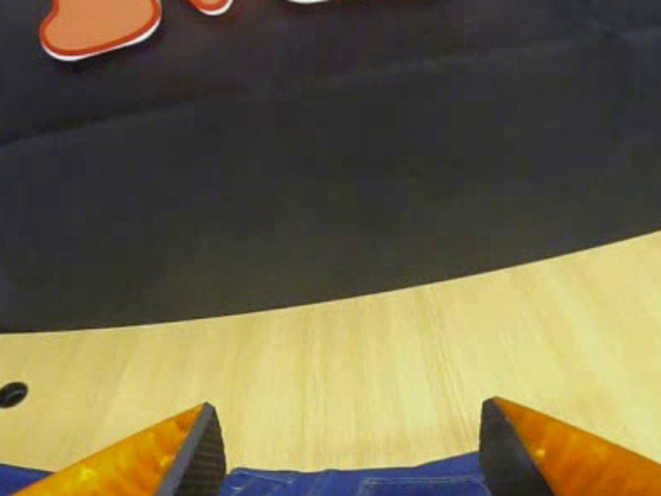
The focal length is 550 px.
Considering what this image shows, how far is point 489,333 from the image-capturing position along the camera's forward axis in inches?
20.27

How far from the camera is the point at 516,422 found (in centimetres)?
13.4

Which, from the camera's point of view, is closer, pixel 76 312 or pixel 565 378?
pixel 565 378

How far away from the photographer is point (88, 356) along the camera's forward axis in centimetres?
61.4

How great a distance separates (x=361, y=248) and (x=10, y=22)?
0.428 metres

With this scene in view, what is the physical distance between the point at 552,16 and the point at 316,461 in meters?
0.463

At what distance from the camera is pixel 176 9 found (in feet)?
1.249

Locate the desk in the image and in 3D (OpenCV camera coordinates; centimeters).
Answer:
(430, 356), at (9.5, 12.0, 50.6)

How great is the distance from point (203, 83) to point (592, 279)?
18.01 inches

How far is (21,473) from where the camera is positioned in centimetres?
43.6

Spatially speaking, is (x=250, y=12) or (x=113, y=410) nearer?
(x=250, y=12)

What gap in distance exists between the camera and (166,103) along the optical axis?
0.441 metres

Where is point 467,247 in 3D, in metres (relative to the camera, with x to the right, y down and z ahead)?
(0.146, 0.001, 0.561)

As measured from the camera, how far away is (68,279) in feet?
1.950

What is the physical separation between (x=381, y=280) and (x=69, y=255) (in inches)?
13.97

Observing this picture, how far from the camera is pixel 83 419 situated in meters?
0.515

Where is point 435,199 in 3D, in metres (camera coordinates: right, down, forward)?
(0.102, -0.052, 0.516)
